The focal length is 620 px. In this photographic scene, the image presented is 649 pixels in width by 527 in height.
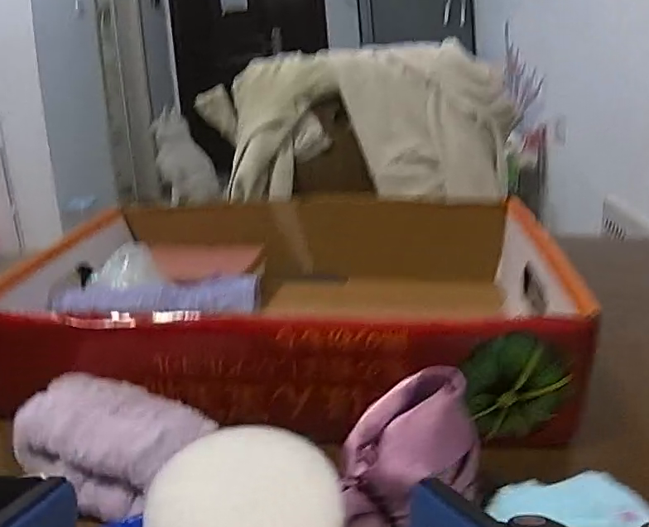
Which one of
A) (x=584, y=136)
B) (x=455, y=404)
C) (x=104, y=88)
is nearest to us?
(x=455, y=404)

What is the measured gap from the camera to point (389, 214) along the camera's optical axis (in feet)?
1.572

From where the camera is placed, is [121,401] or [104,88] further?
[104,88]

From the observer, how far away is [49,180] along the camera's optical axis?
2609mm

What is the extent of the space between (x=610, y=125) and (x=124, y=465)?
146.7 centimetres

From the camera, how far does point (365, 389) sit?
277 millimetres

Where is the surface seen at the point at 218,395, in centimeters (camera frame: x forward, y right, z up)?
(28.8, -5.0, -6.3)

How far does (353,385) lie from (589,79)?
150.4 centimetres

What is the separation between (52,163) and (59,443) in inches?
104.28

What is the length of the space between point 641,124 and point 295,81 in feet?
2.475

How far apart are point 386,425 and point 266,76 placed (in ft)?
3.211

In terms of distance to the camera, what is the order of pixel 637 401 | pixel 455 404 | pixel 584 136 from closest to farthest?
pixel 455 404 → pixel 637 401 → pixel 584 136

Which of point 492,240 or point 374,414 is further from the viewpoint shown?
point 492,240

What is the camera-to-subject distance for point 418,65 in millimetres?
1069

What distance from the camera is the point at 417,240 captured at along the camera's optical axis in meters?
0.482

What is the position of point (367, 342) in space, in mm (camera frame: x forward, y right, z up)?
(267, 19, -34)

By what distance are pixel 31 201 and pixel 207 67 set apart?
88.95 inches

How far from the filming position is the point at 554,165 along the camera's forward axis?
6.052 feet

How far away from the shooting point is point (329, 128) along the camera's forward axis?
3.623ft

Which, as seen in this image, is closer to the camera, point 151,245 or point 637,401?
point 637,401

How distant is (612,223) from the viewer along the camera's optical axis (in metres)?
1.381

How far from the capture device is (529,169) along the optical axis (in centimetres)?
197.1

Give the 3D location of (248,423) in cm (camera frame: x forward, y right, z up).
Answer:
(29.3, -3.7, -7.8)
